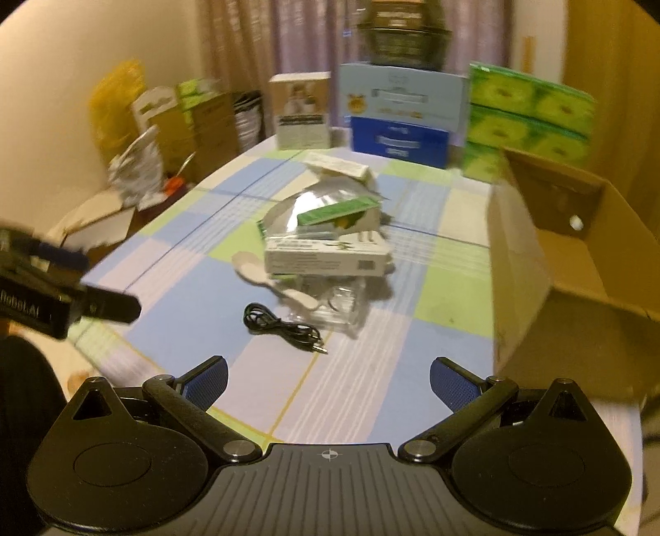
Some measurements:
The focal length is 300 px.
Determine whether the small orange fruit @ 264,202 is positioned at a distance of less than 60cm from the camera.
No small orange fruit in view, so I can't say.
Find the depth of the cardboard box @ 578,256. In cm, please.
About 39.3cm from the camera.
